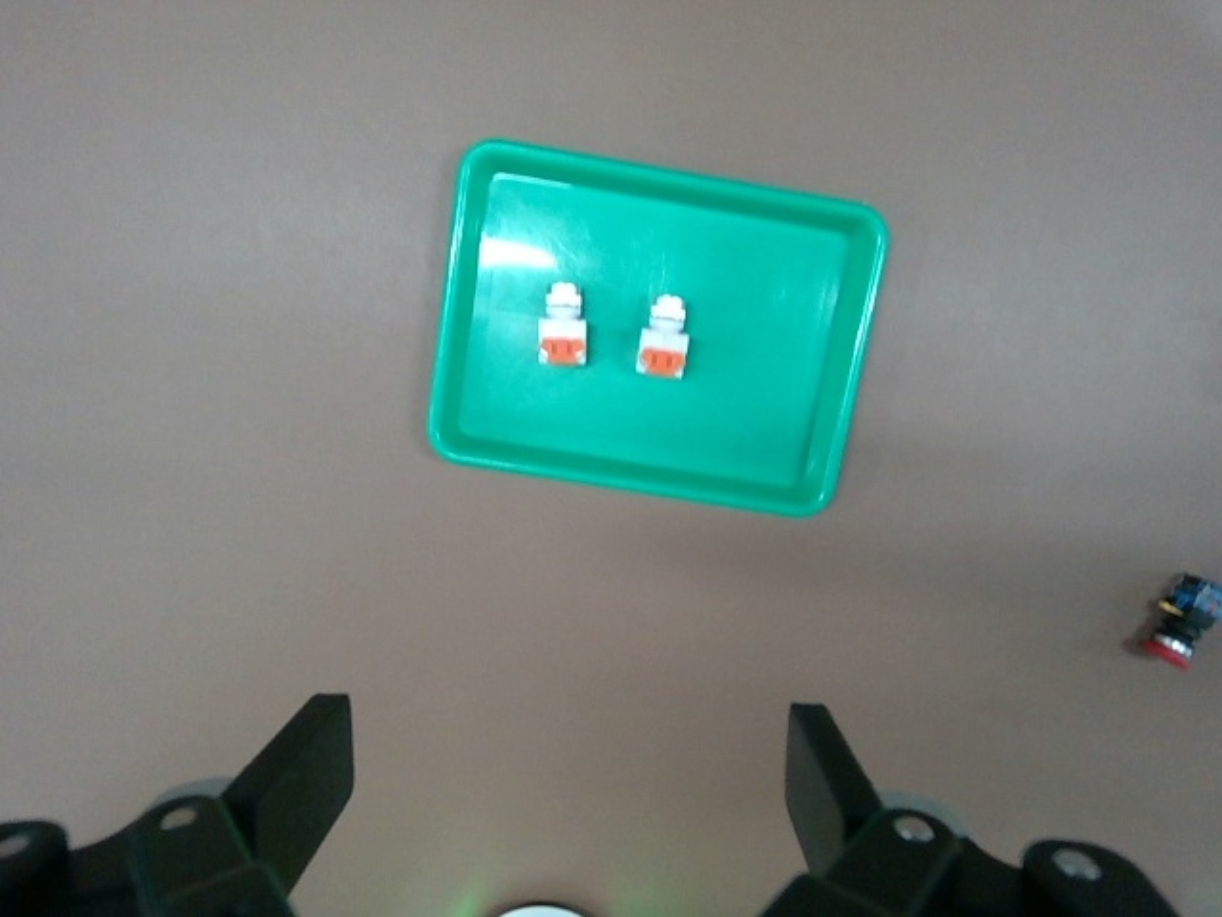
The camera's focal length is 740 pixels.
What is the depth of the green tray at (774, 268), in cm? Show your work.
Physical size ≈ 33.5 cm
Edges: (445, 295), (859, 367)
Apparent size = √((859 − 445)² + (367 − 295)²) = 420 px
Distance = focal length × physical size ÷ apparent size = 740 × 33.5 ÷ 420 = 59.0 cm
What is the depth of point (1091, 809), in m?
0.702
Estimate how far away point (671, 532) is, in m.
0.642
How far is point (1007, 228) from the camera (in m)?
0.600
